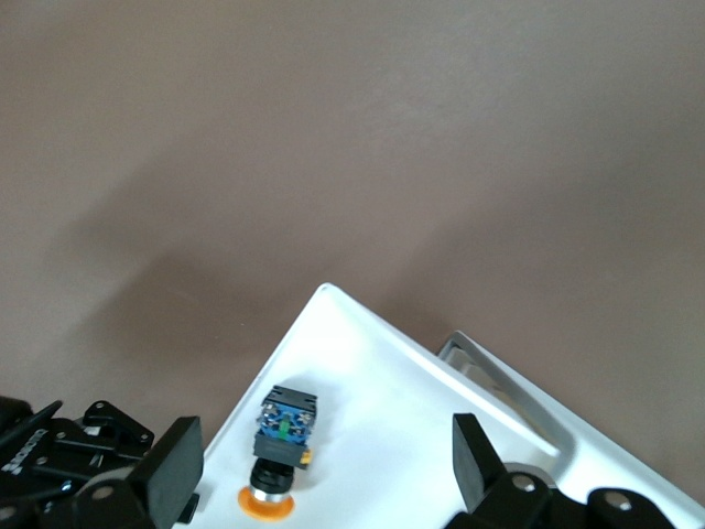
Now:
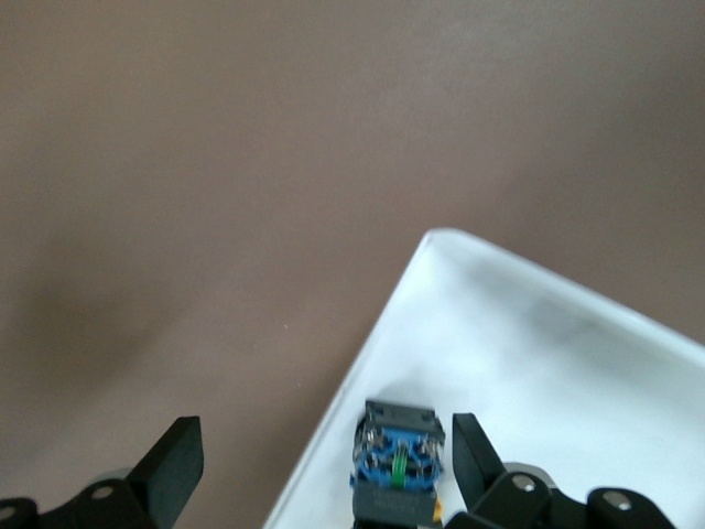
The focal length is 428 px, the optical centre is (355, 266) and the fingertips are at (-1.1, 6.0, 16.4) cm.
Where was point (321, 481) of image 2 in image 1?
[238, 435]
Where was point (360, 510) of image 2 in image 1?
[257, 452]
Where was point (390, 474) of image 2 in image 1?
[278, 431]
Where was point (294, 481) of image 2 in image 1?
[221, 433]
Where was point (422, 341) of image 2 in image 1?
[316, 351]
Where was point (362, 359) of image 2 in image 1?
[273, 360]
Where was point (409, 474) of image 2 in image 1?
[290, 432]
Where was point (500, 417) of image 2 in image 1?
[359, 406]
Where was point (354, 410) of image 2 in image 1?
[265, 390]
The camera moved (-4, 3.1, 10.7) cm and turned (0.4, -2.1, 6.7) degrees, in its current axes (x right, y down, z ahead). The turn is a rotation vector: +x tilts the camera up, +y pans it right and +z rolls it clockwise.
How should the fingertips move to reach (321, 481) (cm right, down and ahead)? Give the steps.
Match in image 1: (238, 435)
Lens distortion: small
Corrected for the turn = (238, 435) rotated by (-0.4, 2.1, -6.7) degrees = (275, 449)
Parallax in x = 275 - 321 = -46 px
Pixels from centre = 275 - 355 = -80 px
Depth = (focal length * move right - pixels from centre * move ahead) / parallax = (428 * (-4) - (-80) * 10.7) / (-46) = (-1712 - (-856)) / (-46) = -856 / (-46) = 18.6 cm
Right of the camera = (x - centre x) * depth / focal length = (321 - 355) * 18.6 / 428 = -1.5 cm
Down from the camera = (y - centre y) * depth / focal length = (481 - 266) * 18.6 / 428 = 9.3 cm
From the fingertips = (right, down, depth) - fingertips = (-1.5, 9.3, 18.6) - (-1.1, 6.0, 16.4) = (-0.4, 3.3, 2.2) cm
If I closed now, would that point be between the fingertips? no
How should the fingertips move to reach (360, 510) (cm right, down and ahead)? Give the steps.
Match in image 1: (257, 452)
Lens distortion: small
Corrected for the turn = (257, 452) rotated by (-0.4, 2.1, -6.7) degrees = (295, 464)
Parallax in x = 295 - 360 = -65 px
Pixels from centre = 295 - 355 = -60 px
Depth = (focal length * move right - pixels from centre * move ahead) / parallax = (428 * (-4) - (-60) * 10.7) / (-65) = (-1712 - (-642)) / (-65) = -1070 / (-65) = 16.5 cm
Right of the camera = (x - centre x) * depth / focal length = (360 - 355) * 16.5 / 428 = 0.2 cm
Down from the camera = (y - centre y) * depth / focal length = (510 - 266) * 16.5 / 428 = 9.4 cm
From the fingertips = (right, down, depth) - fingertips = (0.2, 9.4, 16.5) - (-1.1, 6.0, 16.4) = (1.3, 3.4, 0.1) cm
If I closed now, would that point be between the fingertips? no
